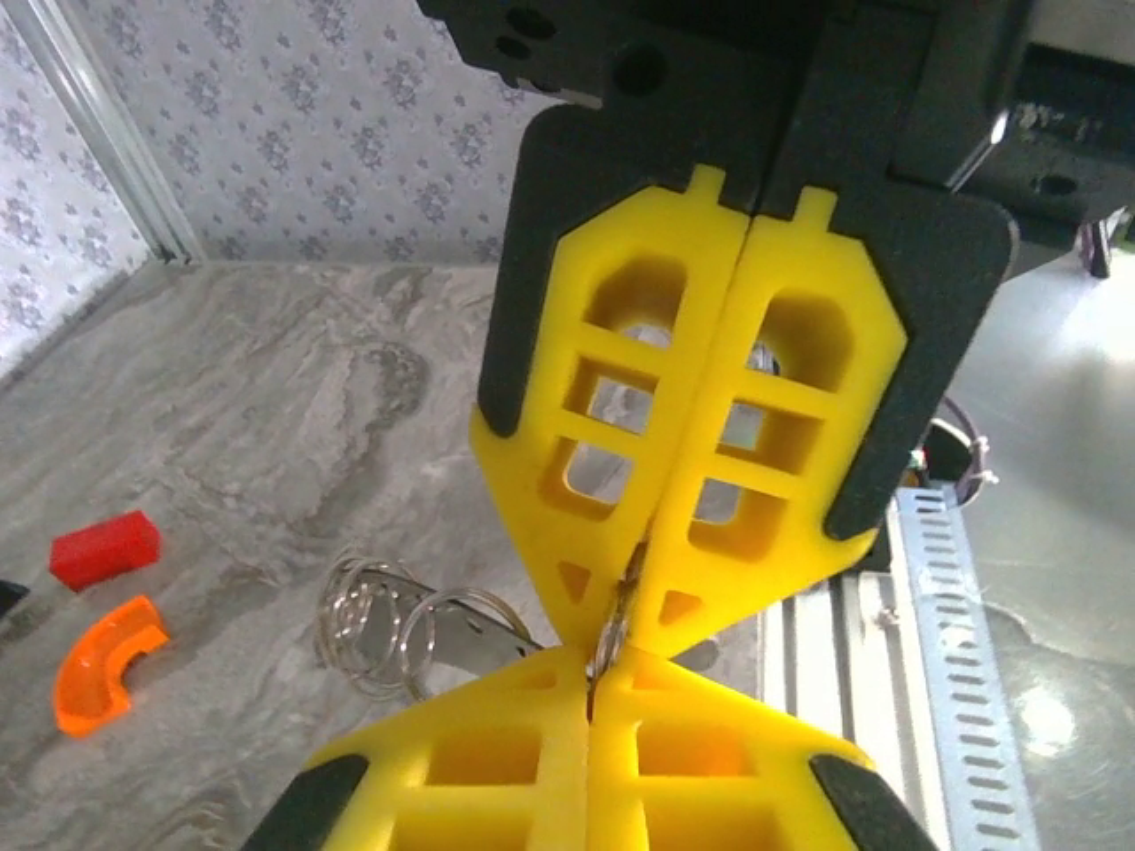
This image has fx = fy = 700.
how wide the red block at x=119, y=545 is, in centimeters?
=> 3.8 centimeters
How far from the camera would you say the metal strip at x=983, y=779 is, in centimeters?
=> 35.2 centimeters
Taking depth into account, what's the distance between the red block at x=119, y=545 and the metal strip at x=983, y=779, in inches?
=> 21.8 inches
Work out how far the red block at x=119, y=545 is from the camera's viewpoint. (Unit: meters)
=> 0.484 meters
